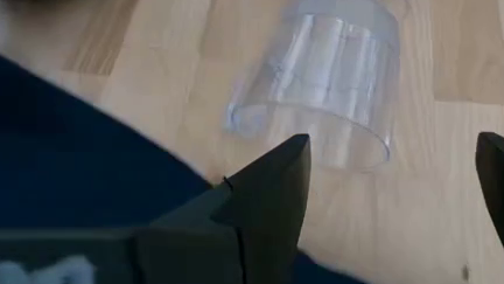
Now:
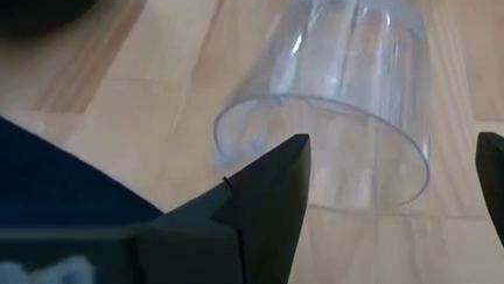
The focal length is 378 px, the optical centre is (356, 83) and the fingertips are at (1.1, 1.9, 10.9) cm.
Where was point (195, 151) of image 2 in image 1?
[208, 116]
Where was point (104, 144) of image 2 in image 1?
[131, 105]
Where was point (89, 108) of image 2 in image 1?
[113, 71]
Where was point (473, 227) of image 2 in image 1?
[422, 184]
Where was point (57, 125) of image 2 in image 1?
[89, 85]
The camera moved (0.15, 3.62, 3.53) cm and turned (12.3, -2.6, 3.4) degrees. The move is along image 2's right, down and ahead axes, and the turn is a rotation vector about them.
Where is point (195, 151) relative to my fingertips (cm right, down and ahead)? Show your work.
Same point in image 1: (208, 116)
Lens distortion: small
Without the rotation = (208, 116) rotated by (-12.3, 2.6, -3.4) degrees = (226, 208)
Shift in y = 208 - 151 = 57 px
Pixels from centre = 208 - 83 = 125 px
Depth = (focal length · move down - pixels from centre · move ahead) / shift = (378 · 3.62 - 125 · 3.53) / 57 = (1368.36 - 441.25) / 57 = 927.11 / 57 = 16.3 cm
Right of the camera = (x - centre x) · depth / focal length = (195 - 356) · 16.3 / 378 = -6.9 cm
Down from the camera = (y - centre y) · depth / focal length = (151 - 83) · 16.3 / 378 = 2.9 cm
From the fingertips = (right, down, depth) - fingertips = (-6.9, 2.9, 16.3) - (1.1, 1.9, 10.9) = (-8.0, 1.0, 5.4) cm
Between the fingers? no
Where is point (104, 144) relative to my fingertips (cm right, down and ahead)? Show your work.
Same point in image 1: (131, 105)
Lens distortion: small
Without the rotation = (131, 105) rotated by (-12.3, 2.6, -3.4) degrees = (149, 200)
Shift in y = 200 - 144 = 56 px
Pixels from centre = 200 - 83 = 117 px
Depth = (focal length · move down - pixels from centre · move ahead) / shift = (378 · 3.62 - 117 · 3.53) / 56 = (1368.36 - 413.01) / 56 = 955.35 / 56 = 17.1 cm
Right of the camera = (x - centre x) · depth / focal length = (104 - 356) · 17.1 / 378 = -11.4 cm
Down from the camera = (y - centre y) · depth / focal length = (144 - 83) · 17.1 / 378 = 2.8 cm
From the fingertips = (right, down, depth) - fingertips = (-11.4, 2.8, 17.1) - (1.1, 1.9, 10.9) = (-12.5, 0.9, 6.2) cm
Between the fingers? no
